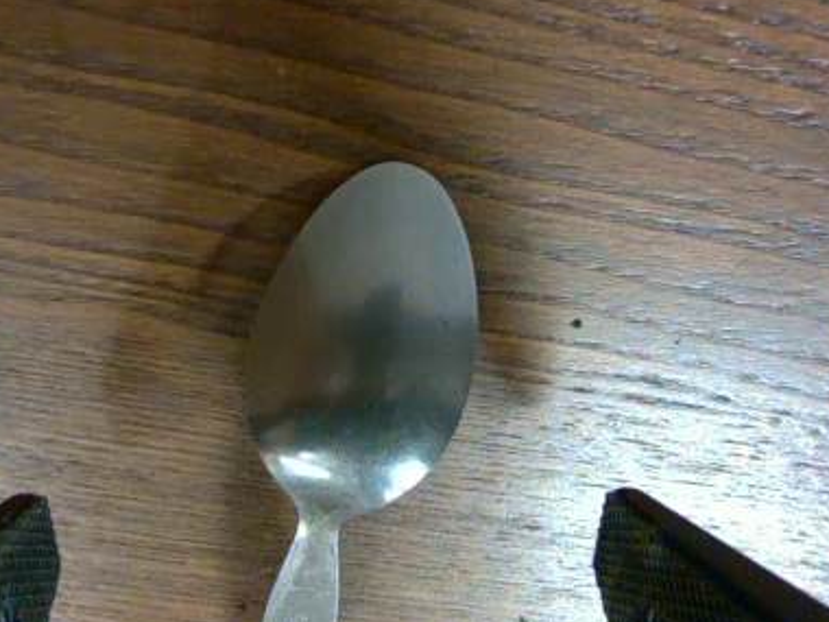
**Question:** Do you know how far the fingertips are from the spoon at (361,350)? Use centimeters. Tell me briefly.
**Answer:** The straight-line distance between the gripper tips and the spoon at (361,350) is 2.7cm.

